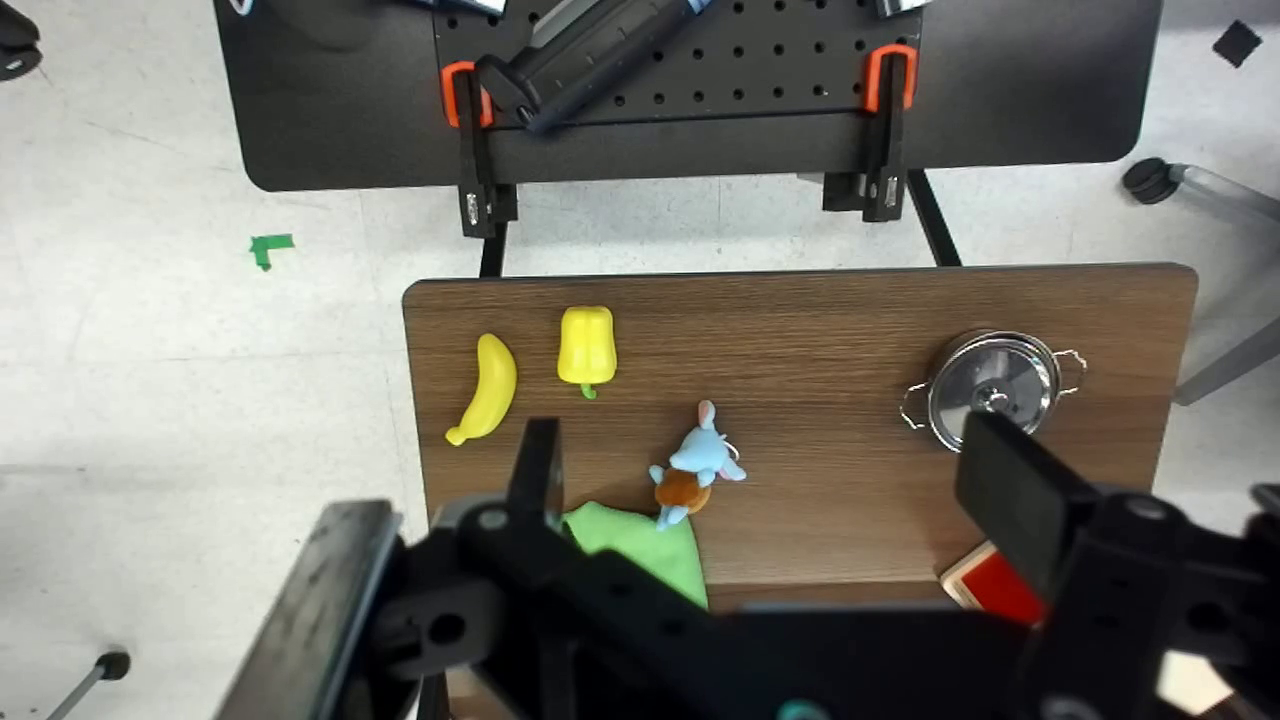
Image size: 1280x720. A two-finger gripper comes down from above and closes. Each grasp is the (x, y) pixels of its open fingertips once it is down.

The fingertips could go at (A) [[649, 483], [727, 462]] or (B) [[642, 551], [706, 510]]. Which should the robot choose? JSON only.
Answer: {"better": "B", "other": "finger_hits_object"}

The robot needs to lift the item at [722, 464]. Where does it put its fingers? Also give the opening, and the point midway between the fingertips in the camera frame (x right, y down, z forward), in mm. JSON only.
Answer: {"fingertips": [[645, 485], [704, 521]], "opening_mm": 63, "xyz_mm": [29, 123, 627]}

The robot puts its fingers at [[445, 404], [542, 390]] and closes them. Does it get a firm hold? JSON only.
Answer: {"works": true}

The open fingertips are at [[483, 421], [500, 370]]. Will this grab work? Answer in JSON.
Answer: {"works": false, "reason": "too_narrow"}

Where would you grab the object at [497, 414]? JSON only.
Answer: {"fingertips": [[465, 385], [521, 406]]}

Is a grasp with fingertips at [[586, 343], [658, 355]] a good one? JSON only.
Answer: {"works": false, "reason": "finger_hits_object"}

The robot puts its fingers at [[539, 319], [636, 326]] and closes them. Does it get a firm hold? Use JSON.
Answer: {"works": true}

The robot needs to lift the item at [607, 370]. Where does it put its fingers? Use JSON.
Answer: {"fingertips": [[548, 336], [628, 337]]}

